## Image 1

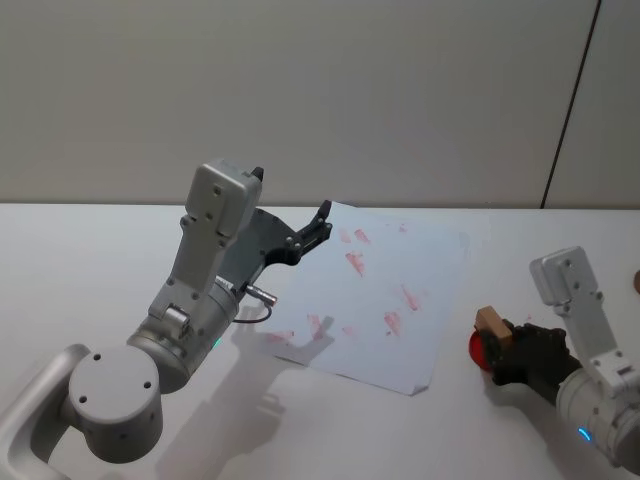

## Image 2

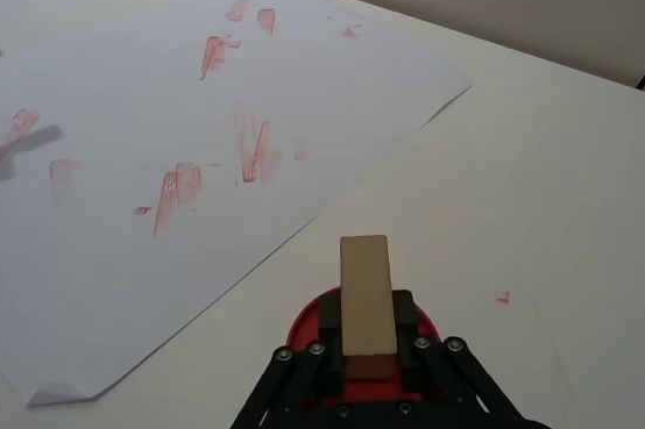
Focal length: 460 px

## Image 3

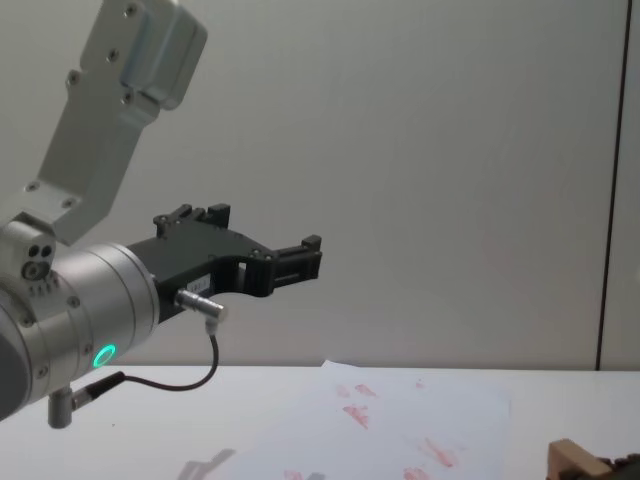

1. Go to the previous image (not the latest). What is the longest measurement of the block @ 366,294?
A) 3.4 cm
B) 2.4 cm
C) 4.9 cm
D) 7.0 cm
C) 4.9 cm
